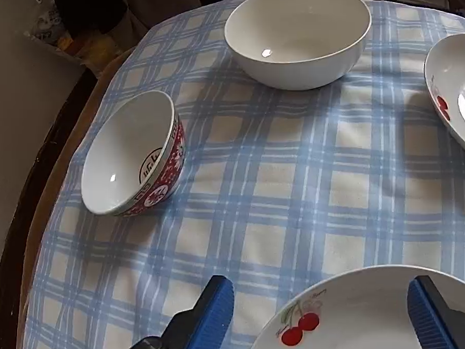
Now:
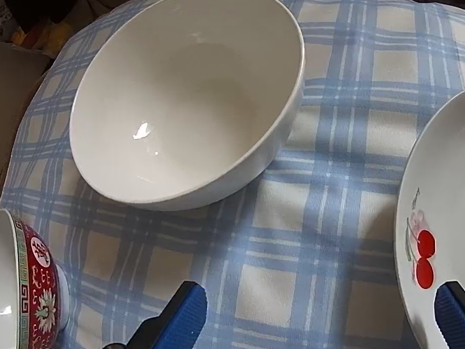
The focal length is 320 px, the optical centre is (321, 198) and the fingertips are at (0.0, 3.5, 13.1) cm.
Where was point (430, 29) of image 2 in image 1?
[427, 18]
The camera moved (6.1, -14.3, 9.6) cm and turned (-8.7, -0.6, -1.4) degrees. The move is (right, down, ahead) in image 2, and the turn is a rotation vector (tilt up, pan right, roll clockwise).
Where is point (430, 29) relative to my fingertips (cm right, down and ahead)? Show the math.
In image 1: (427, 18)
Lens distortion: too large to triangulate
Estimated depth ≈ 20.3 cm
Right of the camera ≈ 8.0 cm
Down from the camera ≈ -12.4 cm
Offset = (right, down, depth) - fingertips = (8.0, -12.4, 20.3) - (0.0, 3.5, 13.1) = (8.0, -15.9, 7.2) cm
Would closing now pinch that exact spot? no
